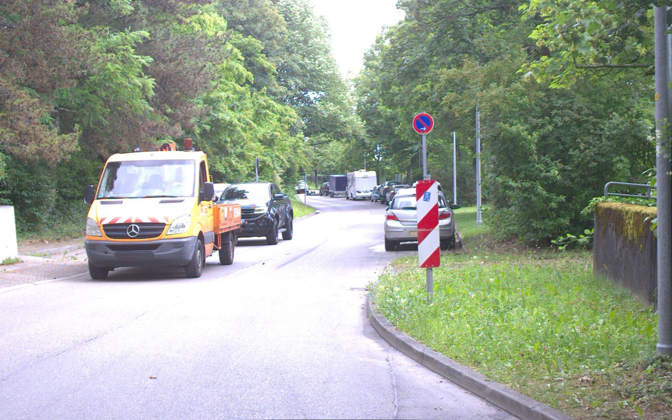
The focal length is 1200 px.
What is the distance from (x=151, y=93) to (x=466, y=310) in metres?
22.6

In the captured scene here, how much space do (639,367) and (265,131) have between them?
4848 cm

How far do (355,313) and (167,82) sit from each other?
24920 millimetres

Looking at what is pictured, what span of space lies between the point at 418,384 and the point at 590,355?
1492 mm

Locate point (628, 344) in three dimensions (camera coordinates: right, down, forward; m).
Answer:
(2.61, 1.22, 10.61)

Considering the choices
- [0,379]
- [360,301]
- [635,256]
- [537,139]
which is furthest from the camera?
[537,139]

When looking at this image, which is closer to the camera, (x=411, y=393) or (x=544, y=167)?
(x=411, y=393)

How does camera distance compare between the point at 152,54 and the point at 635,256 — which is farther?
the point at 152,54

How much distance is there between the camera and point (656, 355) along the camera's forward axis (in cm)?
938

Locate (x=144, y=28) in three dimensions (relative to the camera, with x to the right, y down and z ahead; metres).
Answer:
(-5.76, -5.33, 36.40)

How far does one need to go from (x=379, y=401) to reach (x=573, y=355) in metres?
2.00

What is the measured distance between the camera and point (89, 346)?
11983 millimetres

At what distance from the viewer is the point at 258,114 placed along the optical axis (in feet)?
179

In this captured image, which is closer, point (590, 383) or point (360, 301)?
point (590, 383)

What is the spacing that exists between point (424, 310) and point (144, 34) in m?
22.5

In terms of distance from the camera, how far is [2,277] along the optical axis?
2032 centimetres

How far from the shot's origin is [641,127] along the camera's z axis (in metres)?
22.6

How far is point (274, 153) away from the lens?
177ft

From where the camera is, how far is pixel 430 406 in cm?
855

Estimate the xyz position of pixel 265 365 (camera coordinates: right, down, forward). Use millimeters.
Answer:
(-603, 1408, 10654)

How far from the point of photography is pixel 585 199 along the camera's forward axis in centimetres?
2278

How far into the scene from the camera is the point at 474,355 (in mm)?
9823

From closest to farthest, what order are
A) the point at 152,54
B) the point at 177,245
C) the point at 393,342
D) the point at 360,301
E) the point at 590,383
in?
the point at 590,383 < the point at 393,342 < the point at 360,301 < the point at 177,245 < the point at 152,54
